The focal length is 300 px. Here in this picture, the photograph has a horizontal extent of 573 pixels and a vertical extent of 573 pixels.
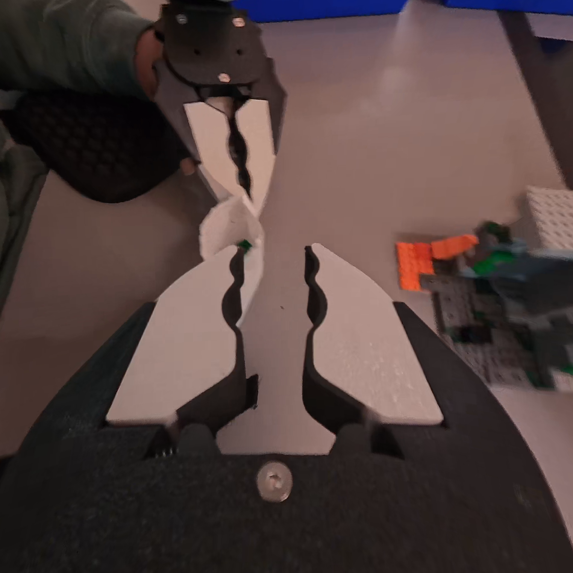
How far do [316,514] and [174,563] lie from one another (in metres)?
0.021

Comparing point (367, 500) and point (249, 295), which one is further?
point (249, 295)

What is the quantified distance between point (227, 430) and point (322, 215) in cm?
20.9

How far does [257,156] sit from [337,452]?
212 mm

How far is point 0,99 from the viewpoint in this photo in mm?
294

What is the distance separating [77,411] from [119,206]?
0.265m

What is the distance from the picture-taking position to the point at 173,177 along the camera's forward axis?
0.973 feet

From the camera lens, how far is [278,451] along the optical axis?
0.757 feet

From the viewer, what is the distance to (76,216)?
0.269 meters

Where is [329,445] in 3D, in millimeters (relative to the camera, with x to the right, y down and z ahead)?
(31, 118, 237)

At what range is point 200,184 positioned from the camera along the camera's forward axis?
29.7 centimetres

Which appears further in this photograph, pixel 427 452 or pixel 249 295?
pixel 249 295

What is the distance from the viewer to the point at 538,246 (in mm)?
205

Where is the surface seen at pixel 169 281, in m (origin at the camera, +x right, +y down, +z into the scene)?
(-0.104, -0.006, 0.261)

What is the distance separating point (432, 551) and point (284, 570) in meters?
0.021

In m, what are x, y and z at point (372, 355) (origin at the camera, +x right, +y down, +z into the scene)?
(0.021, 0.017, 0.079)

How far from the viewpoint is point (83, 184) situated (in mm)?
265

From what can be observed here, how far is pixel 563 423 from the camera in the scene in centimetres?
26.5

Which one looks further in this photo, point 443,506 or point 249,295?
point 249,295

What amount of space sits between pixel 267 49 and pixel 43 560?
48.3 cm

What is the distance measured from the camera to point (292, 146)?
1.075 ft
